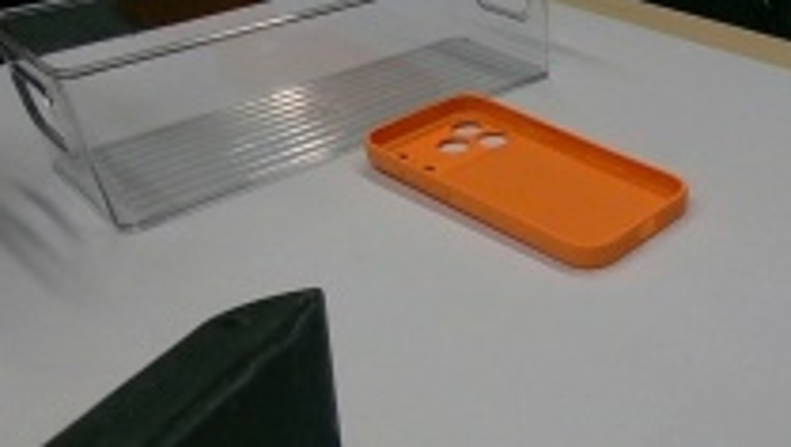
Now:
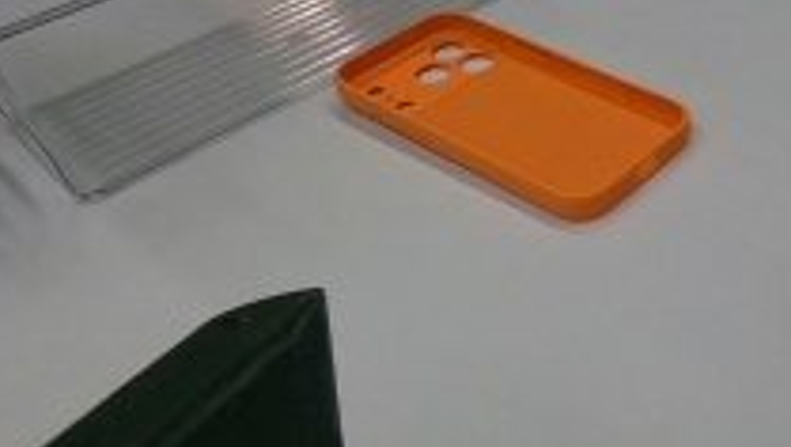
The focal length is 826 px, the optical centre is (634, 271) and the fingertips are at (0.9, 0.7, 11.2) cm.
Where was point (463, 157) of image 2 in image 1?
[483, 210]
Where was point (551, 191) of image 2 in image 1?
[563, 241]
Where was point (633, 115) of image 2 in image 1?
[634, 187]
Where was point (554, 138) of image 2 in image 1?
[564, 201]
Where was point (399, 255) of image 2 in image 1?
[420, 289]
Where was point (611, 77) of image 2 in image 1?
[615, 154]
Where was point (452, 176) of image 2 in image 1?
[469, 228]
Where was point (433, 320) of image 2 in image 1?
[451, 342]
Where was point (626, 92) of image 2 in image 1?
[628, 168]
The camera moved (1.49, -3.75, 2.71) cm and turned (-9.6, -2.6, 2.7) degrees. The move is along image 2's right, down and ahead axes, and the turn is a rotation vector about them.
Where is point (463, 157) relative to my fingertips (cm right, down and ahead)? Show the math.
Same point in image 1: (483, 210)
Lens distortion: small
With the camera's turn undone = (483, 210) rotated by (9.6, 2.6, -2.7) degrees = (512, 75)
Parallax in y = 75 - 157 = -82 px
Pixels from centre = 75 - 271 = -196 px
Depth = (focal length * move down - pixels from centre * move ahead) / parallax = (826 * (-3.75) - (-196) * 2.71) / (-82) = (-3097.5 - (-531.16)) / (-82) = -2566.34 / (-82) = 31.3 cm
Right of the camera = (x - centre x) * depth / focal length = (463 - 634) * 31.3 / 826 = -6.5 cm
Down from the camera = (y - centre y) * depth / focal length = (157 - 271) * 31.3 / 826 = -4.3 cm
Offset = (right, down, depth) - fingertips = (-6.5, -4.3, 31.3) - (0.9, 0.7, 11.2) = (-7.4, -5.0, 20.1) cm
Would closing now pinch that exact spot? no
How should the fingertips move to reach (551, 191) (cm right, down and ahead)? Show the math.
Same point in image 1: (563, 241)
Lens distortion: small
With the camera's turn undone = (563, 241) rotated by (9.6, 2.6, -2.7) degrees = (595, 103)
Parallax in y = 103 - 191 = -88 px
Pixels from centre = 103 - 271 = -168 px
Depth = (focal length * move down - pixels from centre * move ahead) / parallax = (826 * (-3.75) - (-168) * 2.71) / (-88) = (-3097.5 - (-455.28)) / (-88) = -2642.22 / (-88) = 30.0 cm
Right of the camera = (x - centre x) * depth / focal length = (551 - 634) * 30.0 / 826 = -3.0 cm
Down from the camera = (y - centre y) * depth / focal length = (191 - 271) * 30.0 / 826 = -2.9 cm
Offset = (right, down, depth) - fingertips = (-3.0, -2.9, 30.0) - (0.9, 0.7, 11.2) = (-3.9, -3.6, 18.8) cm
Would closing now pinch that exact spot? no
